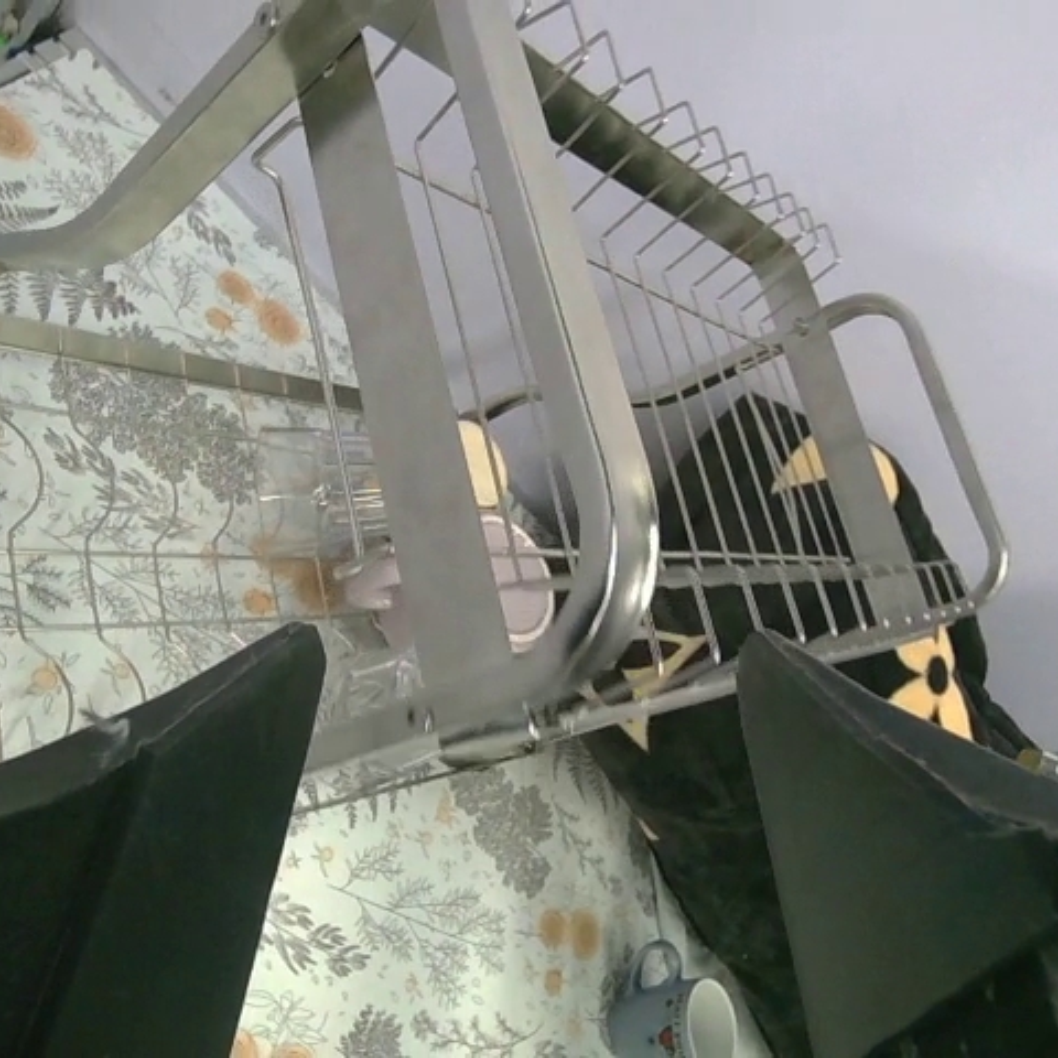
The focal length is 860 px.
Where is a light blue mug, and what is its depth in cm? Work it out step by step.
Pixel: (679, 1015)
Edge pixels: (618, 998), (728, 998)
Size in the image = 728 - 618 = 110 px
Actual size: about 8.9 cm
Depth = focal length * actual size / size in the image = 860 * 8.9 / 110 = 69.6 cm
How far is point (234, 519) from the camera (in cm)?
59.3
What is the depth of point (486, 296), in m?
0.736
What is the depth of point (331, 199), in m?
0.243
